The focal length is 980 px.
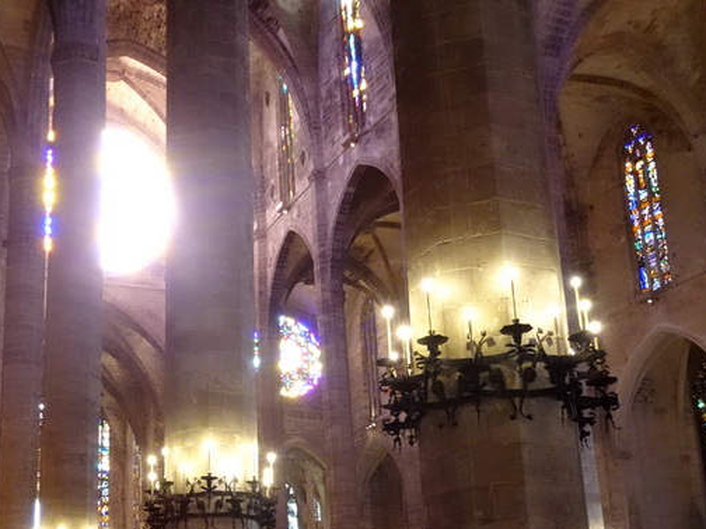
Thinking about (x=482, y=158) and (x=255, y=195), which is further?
(x=255, y=195)

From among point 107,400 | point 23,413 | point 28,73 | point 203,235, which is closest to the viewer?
point 203,235

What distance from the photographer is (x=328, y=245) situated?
3021 centimetres

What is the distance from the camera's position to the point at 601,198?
3116 centimetres

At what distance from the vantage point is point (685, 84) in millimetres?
27581

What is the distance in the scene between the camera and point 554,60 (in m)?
23.1

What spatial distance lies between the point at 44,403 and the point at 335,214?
1391cm

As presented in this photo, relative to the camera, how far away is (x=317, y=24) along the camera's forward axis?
105ft

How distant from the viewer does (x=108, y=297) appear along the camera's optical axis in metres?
36.7

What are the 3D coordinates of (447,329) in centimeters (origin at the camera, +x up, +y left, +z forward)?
(-52, -74, 787)

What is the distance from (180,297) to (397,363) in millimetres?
5607

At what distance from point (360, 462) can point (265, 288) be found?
804 cm

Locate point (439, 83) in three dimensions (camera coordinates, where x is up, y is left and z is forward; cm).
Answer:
(148, -69, 845)

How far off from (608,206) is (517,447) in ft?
81.1

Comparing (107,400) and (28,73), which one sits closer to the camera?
(28,73)

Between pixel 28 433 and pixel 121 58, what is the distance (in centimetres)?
1583

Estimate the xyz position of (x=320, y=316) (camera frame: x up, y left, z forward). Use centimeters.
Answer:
(-162, 103, 3016)

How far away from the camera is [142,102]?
118ft

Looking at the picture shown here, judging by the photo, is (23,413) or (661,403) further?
(661,403)

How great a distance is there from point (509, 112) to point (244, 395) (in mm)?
6046

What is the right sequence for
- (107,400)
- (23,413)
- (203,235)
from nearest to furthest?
(203,235), (23,413), (107,400)

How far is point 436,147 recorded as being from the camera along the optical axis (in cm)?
829

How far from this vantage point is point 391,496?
37944mm
